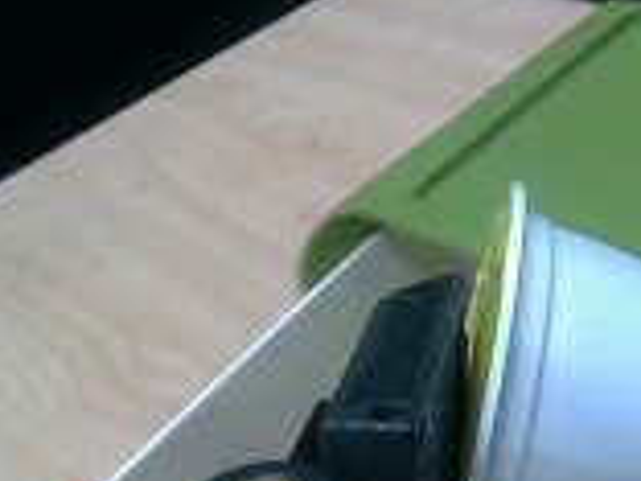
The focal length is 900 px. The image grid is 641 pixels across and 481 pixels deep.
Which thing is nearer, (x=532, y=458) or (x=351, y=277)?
(x=532, y=458)

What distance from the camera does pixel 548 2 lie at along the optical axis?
570 mm

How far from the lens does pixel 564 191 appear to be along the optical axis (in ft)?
0.675

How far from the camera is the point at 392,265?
0.749 feet

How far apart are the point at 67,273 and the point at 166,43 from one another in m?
0.770

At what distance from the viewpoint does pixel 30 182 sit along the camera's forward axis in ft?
1.762

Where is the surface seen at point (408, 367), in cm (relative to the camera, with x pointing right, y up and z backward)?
(0.8, -1.1, -7.8)

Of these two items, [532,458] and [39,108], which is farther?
[39,108]

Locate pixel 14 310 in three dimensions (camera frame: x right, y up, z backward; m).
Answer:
(-0.135, -0.033, -0.446)

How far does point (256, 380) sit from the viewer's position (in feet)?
0.683

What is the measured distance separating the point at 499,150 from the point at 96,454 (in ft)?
0.694

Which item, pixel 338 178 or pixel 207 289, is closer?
pixel 207 289

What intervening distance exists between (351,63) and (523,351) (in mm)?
502

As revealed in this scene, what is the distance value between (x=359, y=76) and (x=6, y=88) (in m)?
0.583

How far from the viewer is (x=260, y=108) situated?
542 millimetres

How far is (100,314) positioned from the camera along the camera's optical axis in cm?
42.7

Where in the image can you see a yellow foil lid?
[482,330]

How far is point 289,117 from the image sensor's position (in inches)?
20.80
